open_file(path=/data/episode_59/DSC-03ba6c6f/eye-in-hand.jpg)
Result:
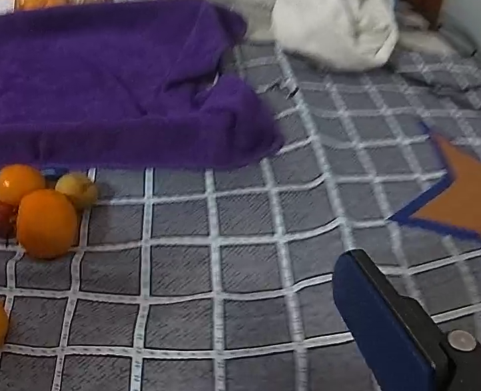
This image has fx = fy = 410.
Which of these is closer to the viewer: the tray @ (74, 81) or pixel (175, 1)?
tray @ (74, 81)

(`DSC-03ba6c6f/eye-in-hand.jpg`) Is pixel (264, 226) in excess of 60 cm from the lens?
no

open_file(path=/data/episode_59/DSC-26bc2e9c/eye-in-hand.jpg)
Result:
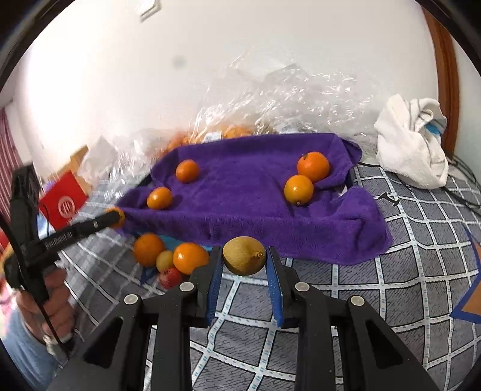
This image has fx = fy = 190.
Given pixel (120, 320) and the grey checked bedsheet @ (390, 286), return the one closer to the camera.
pixel (120, 320)

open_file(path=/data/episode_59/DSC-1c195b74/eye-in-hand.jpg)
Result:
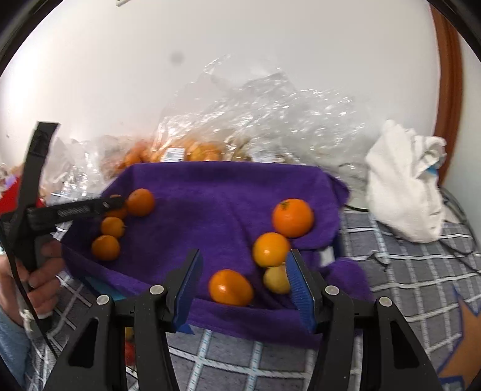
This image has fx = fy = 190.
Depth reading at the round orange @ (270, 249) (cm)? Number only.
16

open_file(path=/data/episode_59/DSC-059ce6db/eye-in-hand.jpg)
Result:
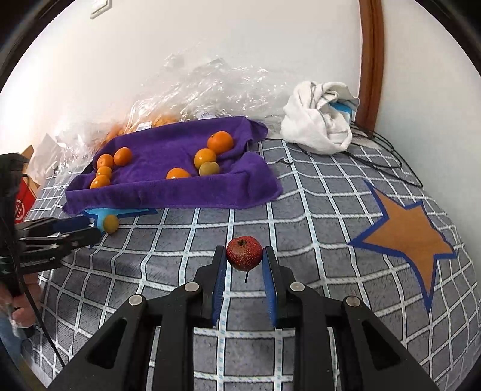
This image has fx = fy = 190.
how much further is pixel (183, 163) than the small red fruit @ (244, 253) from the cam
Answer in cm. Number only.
18

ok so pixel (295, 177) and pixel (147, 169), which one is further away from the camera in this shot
pixel (147, 169)

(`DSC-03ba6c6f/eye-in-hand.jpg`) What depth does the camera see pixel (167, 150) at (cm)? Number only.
29

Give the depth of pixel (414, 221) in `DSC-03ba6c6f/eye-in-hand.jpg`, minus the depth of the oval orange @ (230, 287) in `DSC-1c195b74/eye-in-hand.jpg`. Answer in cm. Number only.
14

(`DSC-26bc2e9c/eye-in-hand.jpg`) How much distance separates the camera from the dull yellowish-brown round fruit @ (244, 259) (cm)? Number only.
11

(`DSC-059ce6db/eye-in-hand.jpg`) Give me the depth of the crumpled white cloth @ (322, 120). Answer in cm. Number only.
26

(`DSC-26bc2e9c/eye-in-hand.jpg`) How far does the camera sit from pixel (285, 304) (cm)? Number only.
7

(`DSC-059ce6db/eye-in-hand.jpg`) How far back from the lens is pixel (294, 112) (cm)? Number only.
30

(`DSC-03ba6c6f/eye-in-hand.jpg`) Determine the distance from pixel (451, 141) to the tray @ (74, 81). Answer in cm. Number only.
36

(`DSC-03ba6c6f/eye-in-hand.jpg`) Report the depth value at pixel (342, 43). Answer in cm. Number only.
36

